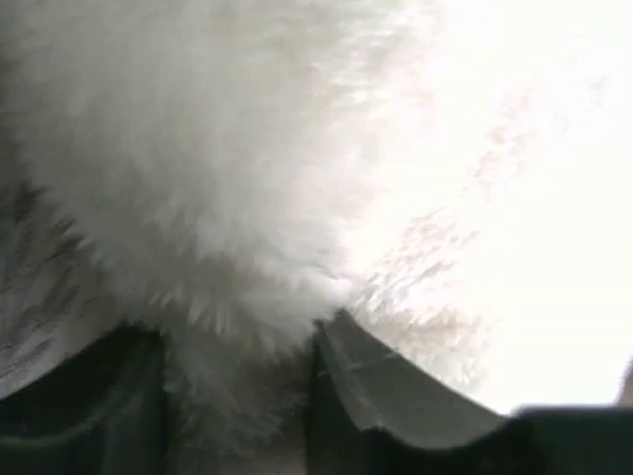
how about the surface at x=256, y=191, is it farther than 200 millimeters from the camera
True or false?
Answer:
False.
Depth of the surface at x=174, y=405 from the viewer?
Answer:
10.9 centimeters.
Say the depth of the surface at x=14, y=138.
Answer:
14.0 centimeters.
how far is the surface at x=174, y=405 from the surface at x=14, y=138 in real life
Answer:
7.3 centimeters.
